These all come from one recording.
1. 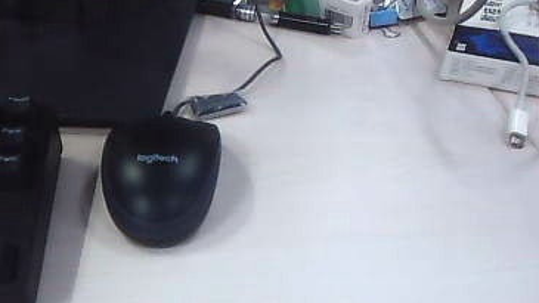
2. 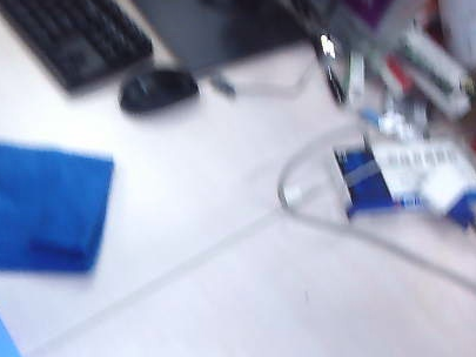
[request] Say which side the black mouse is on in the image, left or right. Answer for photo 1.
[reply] left
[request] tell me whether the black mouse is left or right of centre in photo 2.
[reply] left
